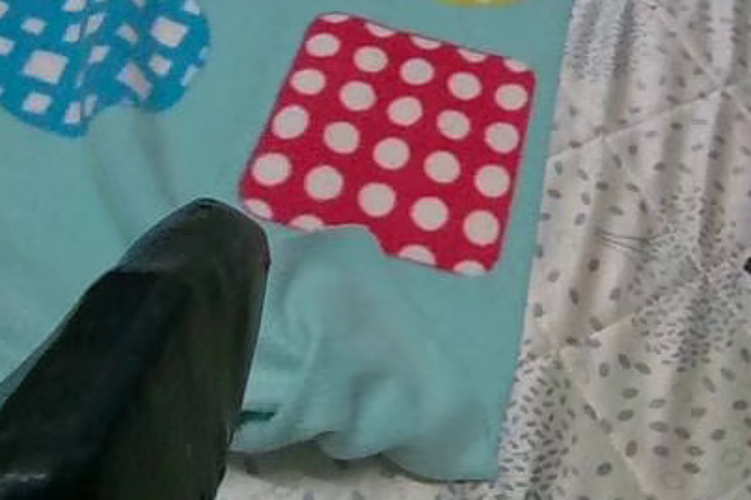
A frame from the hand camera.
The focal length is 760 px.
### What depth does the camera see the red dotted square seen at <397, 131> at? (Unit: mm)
423 mm

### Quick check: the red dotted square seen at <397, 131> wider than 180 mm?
No

